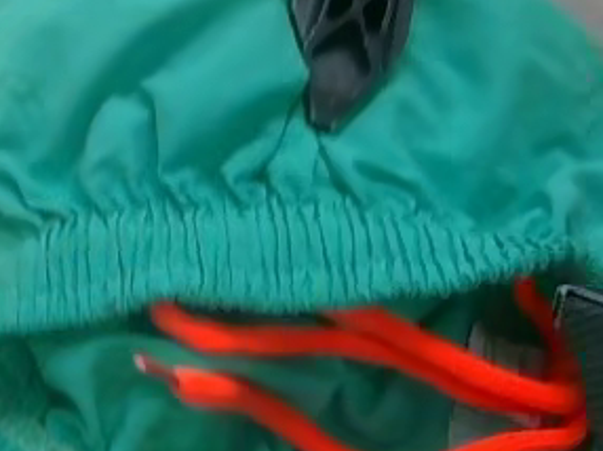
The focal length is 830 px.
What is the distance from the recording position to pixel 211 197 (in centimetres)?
16.8

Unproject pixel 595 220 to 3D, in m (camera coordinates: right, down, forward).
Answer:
(0.063, -0.001, 0.190)

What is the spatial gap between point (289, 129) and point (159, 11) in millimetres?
39

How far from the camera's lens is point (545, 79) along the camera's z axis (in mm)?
206

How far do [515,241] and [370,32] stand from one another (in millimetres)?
60

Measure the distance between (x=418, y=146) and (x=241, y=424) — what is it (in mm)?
71

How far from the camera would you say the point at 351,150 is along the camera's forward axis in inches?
7.05

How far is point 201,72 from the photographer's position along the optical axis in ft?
0.582

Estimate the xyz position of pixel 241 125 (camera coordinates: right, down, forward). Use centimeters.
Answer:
(-1.3, -2.1, 17.6)

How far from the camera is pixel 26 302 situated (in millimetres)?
146

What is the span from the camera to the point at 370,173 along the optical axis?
6.99 inches

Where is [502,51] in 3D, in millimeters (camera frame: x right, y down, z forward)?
(47, -41, 204)

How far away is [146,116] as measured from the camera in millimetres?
171

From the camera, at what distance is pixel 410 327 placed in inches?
6.64

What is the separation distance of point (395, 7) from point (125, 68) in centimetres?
6.7

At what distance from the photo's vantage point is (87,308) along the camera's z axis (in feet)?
0.487

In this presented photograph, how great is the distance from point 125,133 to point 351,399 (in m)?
0.073

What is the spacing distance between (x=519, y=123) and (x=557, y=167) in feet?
0.044
